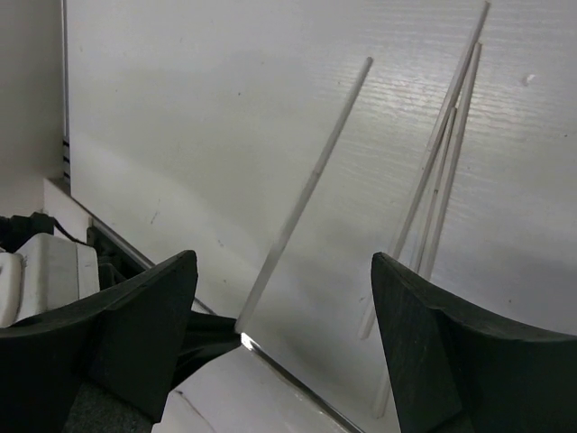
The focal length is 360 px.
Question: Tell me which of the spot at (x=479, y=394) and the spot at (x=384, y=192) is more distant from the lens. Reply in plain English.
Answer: Of the spot at (x=479, y=394) and the spot at (x=384, y=192), the more remote from the camera is the spot at (x=384, y=192).

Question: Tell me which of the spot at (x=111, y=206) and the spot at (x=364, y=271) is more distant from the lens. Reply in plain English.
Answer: Of the spot at (x=111, y=206) and the spot at (x=364, y=271), the more remote from the camera is the spot at (x=111, y=206).

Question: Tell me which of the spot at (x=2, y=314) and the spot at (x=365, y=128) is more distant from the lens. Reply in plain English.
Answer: Of the spot at (x=2, y=314) and the spot at (x=365, y=128), the more remote from the camera is the spot at (x=365, y=128).

